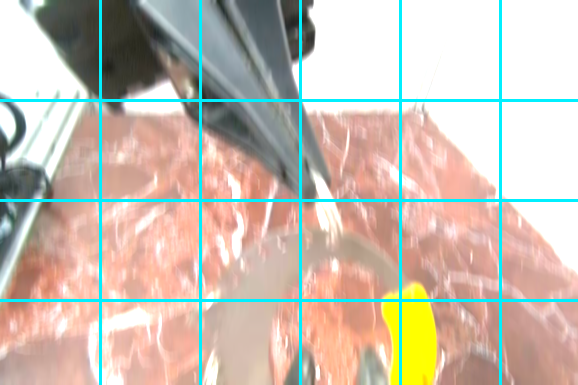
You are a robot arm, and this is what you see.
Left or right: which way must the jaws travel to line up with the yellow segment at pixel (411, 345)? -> Right.
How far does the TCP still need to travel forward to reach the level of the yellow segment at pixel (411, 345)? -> About 2.0 cm.
